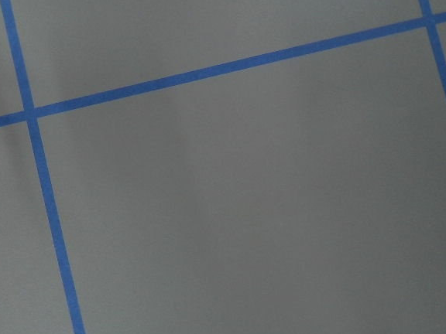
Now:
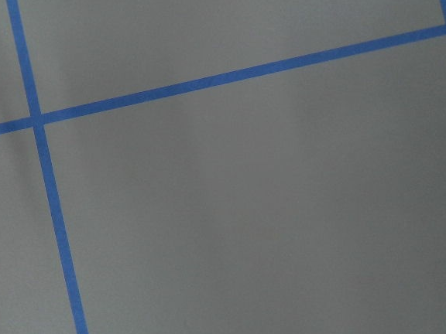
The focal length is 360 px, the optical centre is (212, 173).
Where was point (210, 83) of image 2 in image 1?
[196, 77]
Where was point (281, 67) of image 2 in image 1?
[265, 60]
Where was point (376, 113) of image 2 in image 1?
[357, 103]
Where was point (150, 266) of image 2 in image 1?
[141, 253]
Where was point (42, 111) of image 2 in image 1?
[36, 105]
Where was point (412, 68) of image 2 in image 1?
[391, 60]
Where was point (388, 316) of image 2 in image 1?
[370, 299]
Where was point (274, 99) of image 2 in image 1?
[258, 91]
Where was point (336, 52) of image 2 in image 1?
[318, 45]
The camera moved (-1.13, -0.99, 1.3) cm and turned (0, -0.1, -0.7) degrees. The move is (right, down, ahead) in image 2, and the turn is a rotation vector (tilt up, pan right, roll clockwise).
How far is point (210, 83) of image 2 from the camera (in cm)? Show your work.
In image 1: (196, 77)
Lens distortion: small
Corrected for the turn = (196, 77) rotated by (0, 0.1, 0.7) degrees = (198, 77)
Parallax in x = 198 - 210 = -12 px
Pixels from centre = 198 - 212 = -14 px
Depth = (focal length × move right - pixels from centre × move ahead) / parallax = (360 × (-1.13) - (-14) × 1.3) / (-12) = (-406.8 - (-18.2)) / (-12) = -388.6 / (-12) = 32.4 cm
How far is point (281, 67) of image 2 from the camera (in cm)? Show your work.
In image 1: (265, 60)
Lens distortion: small
Corrected for the turn = (265, 60) rotated by (0, 0.1, 0.7) degrees = (267, 61)
Parallax in x = 267 - 281 = -14 px
Pixels from centre = 267 - 212 = 55 px
Depth = (focal length × move right - pixels from centre × move ahead) / parallax = (360 × (-1.13) - 55 × 1.3) / (-14) = (-406.8 - 71.5) / (-14) = -478.3 / (-14) = 34.2 cm
